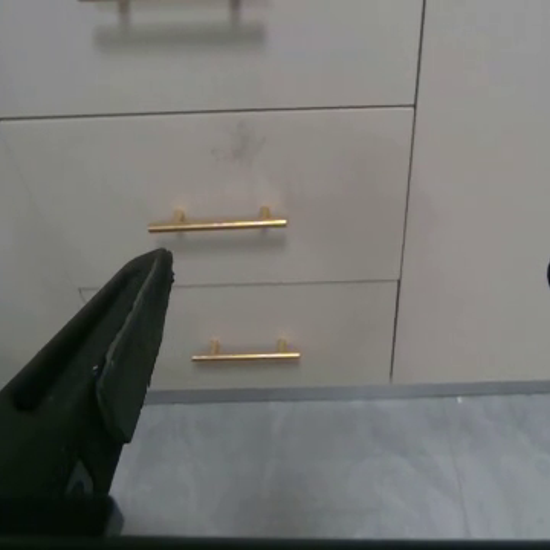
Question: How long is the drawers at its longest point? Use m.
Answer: Roughly 0.408 m at its longest.

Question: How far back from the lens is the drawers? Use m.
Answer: The depth is 0.526 m.

